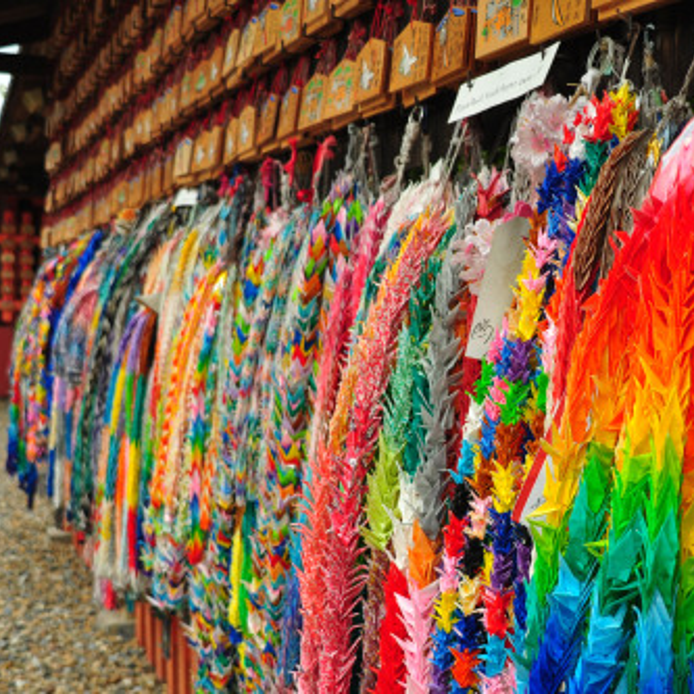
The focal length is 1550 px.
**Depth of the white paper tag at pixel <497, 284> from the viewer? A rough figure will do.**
It's roughly 6 feet from the lens.

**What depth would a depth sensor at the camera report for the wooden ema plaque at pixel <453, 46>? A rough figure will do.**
It's 7 feet away.

